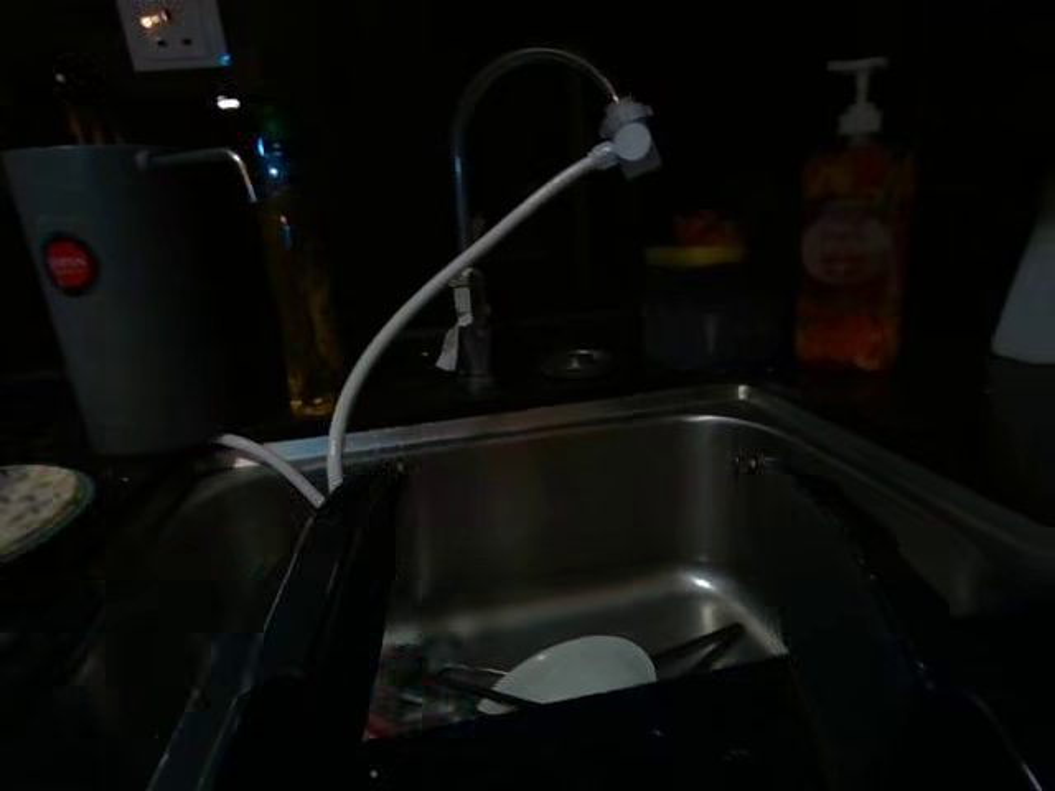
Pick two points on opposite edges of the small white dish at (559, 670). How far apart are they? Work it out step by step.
Actual span ≈ 13.6 cm
Endpoints: (494, 684), (646, 654)
Apparent span = √((646 − 494)² + (684 − 654)²) = 155 px
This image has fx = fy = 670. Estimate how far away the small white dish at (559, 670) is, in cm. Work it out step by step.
Distance = focal length × actual span / apparent span = 670 × 13.6 / 155 = 58.8 cm
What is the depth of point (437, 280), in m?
0.531
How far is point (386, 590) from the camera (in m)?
0.093
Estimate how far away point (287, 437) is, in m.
0.606
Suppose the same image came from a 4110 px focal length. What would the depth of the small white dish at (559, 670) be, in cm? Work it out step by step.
Distance = focal length × actual span / apparent span = 4110 × 13.6 / 155 = 360.6 cm
